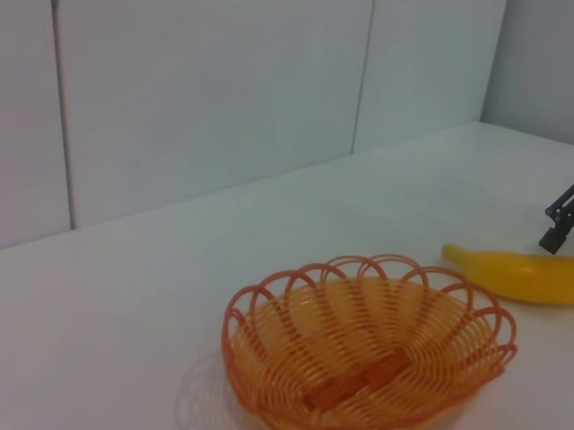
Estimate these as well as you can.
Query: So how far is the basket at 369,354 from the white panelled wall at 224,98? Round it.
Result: approx. 12 inches
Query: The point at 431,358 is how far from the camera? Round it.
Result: approx. 13 inches
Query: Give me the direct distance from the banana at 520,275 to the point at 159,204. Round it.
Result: approx. 12 inches
